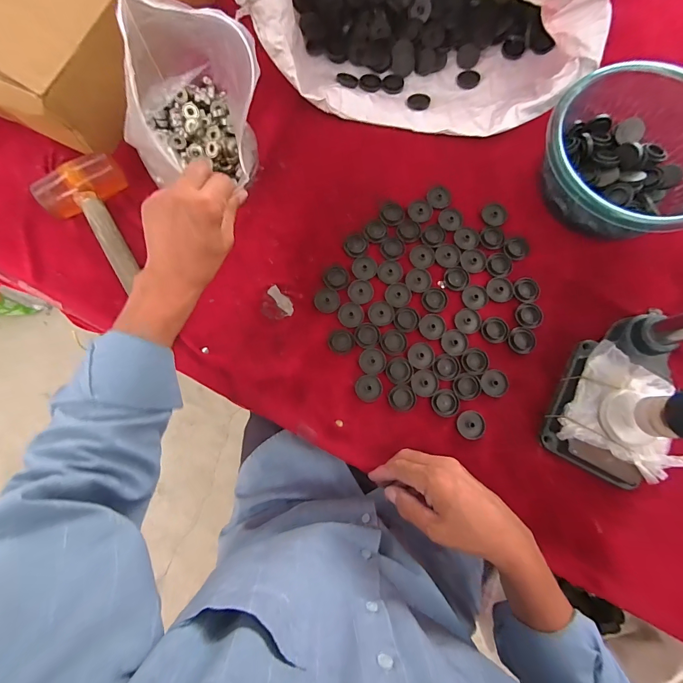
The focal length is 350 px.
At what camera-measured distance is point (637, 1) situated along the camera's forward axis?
0.548m

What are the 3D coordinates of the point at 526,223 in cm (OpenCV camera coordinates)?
(24.6, -15.7, 46.8)

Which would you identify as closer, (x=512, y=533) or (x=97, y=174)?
(x=512, y=533)

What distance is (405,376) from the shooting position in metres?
0.440

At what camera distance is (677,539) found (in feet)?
1.331

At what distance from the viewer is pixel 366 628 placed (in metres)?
0.282

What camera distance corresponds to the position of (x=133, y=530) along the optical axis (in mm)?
268

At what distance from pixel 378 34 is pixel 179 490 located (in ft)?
3.997

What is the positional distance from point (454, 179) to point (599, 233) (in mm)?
198

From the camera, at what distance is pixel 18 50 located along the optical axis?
16.09 inches

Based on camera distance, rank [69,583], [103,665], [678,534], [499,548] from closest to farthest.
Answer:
[103,665], [69,583], [499,548], [678,534]

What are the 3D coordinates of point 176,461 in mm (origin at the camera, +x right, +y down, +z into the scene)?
(-515, 375, 1098)

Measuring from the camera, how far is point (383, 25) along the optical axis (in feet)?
1.719

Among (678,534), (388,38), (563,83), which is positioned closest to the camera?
(678,534)

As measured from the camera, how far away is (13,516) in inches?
9.19

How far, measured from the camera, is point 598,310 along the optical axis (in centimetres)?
45.2

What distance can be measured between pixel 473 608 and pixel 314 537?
0.324 m

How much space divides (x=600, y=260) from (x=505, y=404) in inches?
9.37

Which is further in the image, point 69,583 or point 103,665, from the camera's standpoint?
point 69,583

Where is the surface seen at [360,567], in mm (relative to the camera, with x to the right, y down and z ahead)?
(20, 239, 373)

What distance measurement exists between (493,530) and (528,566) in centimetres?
4.2

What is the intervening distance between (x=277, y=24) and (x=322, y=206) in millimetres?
224

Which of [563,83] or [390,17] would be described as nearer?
[563,83]
